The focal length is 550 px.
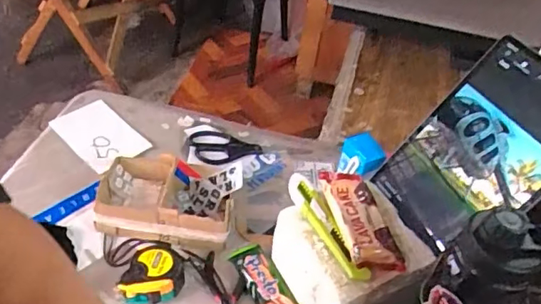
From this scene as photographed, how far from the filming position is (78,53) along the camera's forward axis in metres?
2.190

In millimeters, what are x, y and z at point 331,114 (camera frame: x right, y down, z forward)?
(115, -72, 1046)

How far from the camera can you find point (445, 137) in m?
0.690

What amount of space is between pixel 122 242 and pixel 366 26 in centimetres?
80.0

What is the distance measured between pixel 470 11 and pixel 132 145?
90.9 cm

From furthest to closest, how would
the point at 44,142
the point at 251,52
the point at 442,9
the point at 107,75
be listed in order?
the point at 251,52 → the point at 107,75 → the point at 442,9 → the point at 44,142

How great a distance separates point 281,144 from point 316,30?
1.412 meters

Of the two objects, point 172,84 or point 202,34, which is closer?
point 172,84

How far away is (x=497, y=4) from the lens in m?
1.328

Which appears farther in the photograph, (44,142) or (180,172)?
(44,142)

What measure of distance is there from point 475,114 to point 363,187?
15.7 cm

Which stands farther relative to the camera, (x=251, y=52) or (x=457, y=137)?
(x=251, y=52)

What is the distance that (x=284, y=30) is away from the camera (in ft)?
8.281

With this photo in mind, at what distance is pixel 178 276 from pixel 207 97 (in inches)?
63.90

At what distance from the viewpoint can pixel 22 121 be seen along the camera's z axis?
6.867 feet

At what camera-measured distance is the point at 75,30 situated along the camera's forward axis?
2084mm

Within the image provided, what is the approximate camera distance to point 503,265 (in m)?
0.488

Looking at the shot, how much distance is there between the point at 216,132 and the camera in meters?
0.902

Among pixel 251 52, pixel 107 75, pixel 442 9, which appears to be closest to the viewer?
pixel 442 9

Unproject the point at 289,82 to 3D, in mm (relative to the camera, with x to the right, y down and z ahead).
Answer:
(77, -297, 2338)

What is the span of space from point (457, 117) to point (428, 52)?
0.620 meters

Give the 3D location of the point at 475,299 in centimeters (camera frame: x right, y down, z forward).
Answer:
(18.5, 13.4, 51.8)

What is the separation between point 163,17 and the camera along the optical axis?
2.598 m
